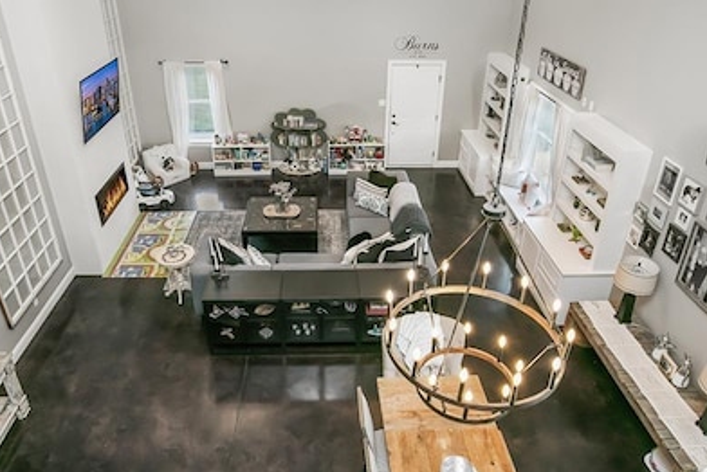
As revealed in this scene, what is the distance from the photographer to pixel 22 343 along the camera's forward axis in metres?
5.80

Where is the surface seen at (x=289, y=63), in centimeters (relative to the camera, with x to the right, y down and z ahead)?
(-112, -296, 935)

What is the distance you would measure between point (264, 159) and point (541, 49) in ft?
16.2

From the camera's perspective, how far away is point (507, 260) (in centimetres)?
771

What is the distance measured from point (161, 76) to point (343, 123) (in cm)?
329

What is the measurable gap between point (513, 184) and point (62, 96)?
624cm

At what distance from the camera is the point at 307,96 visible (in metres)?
9.66

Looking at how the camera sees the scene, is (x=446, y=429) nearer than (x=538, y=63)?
Yes

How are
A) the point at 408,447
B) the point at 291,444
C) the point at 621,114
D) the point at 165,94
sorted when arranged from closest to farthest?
1. the point at 408,447
2. the point at 291,444
3. the point at 621,114
4. the point at 165,94

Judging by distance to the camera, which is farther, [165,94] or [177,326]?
[165,94]

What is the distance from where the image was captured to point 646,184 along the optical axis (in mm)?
5533

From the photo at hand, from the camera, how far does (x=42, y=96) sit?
5.82 meters

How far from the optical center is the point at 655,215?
5419 mm

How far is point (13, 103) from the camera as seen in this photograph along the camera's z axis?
5.51m

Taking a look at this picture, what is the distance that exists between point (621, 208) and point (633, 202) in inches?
4.8

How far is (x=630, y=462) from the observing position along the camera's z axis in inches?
195

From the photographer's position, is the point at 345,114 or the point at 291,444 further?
the point at 345,114

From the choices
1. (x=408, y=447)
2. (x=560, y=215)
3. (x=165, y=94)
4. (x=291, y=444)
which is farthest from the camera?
(x=165, y=94)

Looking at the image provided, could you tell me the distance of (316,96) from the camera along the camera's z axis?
9682mm

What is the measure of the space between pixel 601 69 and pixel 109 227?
6395mm

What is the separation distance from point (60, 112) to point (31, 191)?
0.95 metres

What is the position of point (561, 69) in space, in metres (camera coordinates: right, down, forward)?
(2.61, -2.11, 7.11)

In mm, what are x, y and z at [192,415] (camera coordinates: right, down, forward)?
(-1555, 1712, 5213)
